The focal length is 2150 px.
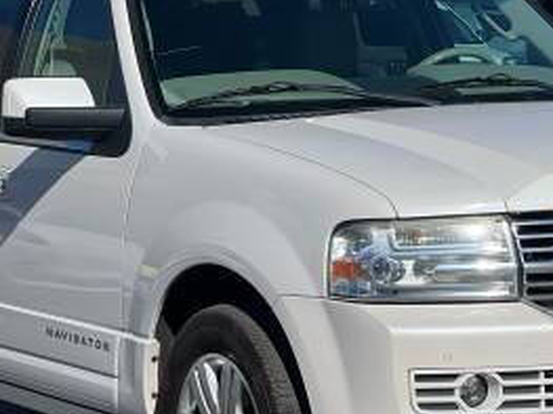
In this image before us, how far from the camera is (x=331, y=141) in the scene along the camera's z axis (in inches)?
234

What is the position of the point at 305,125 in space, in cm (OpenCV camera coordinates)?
(9, -24, 622)

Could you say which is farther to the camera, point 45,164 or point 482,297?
point 45,164

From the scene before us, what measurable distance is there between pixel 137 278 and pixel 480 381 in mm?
1297

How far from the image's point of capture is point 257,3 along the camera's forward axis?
22.5 feet

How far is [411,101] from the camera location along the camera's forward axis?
6.56 m

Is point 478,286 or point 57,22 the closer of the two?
point 478,286

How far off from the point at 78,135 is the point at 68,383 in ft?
2.58

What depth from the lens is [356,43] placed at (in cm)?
686

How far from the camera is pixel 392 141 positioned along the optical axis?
5.93m

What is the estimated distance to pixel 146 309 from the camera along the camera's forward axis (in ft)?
20.5

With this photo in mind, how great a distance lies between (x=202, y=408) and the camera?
19.8 ft

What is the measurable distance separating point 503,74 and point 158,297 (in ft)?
4.77

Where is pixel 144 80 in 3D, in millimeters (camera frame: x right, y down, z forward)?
(-400, -381, 6520)

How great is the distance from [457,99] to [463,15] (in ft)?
2.15

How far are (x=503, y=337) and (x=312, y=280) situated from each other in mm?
526

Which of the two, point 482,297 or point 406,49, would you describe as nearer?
point 482,297

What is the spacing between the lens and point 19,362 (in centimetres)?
696

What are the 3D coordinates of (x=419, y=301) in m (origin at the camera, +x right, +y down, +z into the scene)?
(0.36, 0.24, 5.42)

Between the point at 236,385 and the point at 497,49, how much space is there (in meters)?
1.77

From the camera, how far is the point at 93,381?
259 inches
